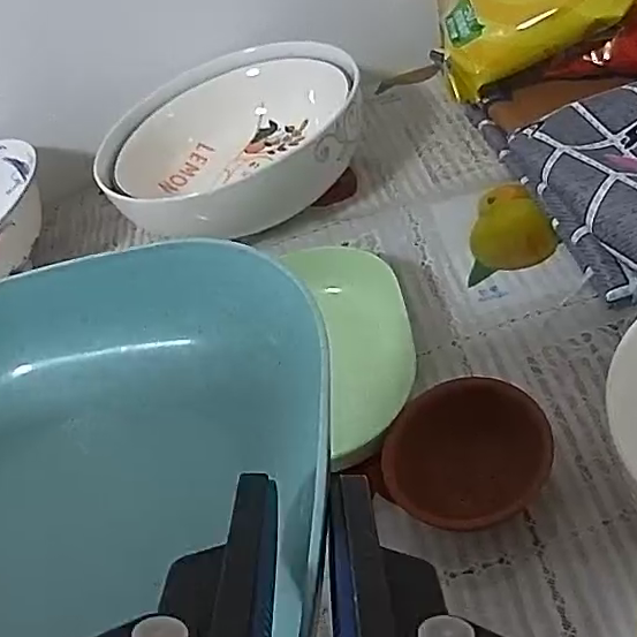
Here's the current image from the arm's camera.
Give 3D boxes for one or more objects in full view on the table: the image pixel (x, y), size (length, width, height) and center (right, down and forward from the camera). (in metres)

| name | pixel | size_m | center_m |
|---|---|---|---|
| small brown clay bowl | [467, 453] | [0.070, 0.062, 0.028] | [0.065, 0.063, 0.300] |

